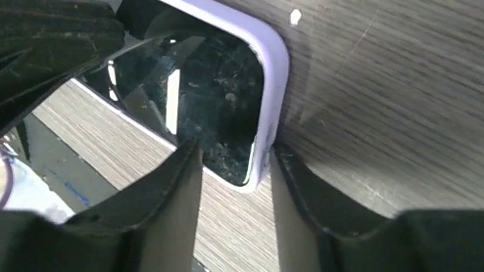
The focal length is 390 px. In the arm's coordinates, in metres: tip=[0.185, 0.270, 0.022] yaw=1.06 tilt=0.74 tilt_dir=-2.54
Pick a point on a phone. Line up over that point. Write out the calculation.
Phone: at (198, 72)
Spot straight below the gripper: (235, 150)
Error right in the image ≈ -0.017 m
Error up in the image ≈ 0.028 m
Image right, in the arm's axes = (cos(yaw), sin(yaw)) = (cos(1.06), sin(1.06)) = (0.489, 0.872)
Image up, in the arm's axes = (-sin(yaw), cos(yaw)) = (-0.872, 0.489)
Move = error right × image right + error up × image up = -0.017 × (0.489, 0.872) + 0.028 × (-0.872, 0.489) = (-0.033, -0.001) m
New position = tip + move = (0.185, 0.270) + (-0.033, -0.001) = (0.152, 0.269) m
Length of the move = √((-0.033)² + (-0.001)²) = 0.033 m
Lined up before the move (within 0.02 m)? 0.033 ≥ 0.02, so no
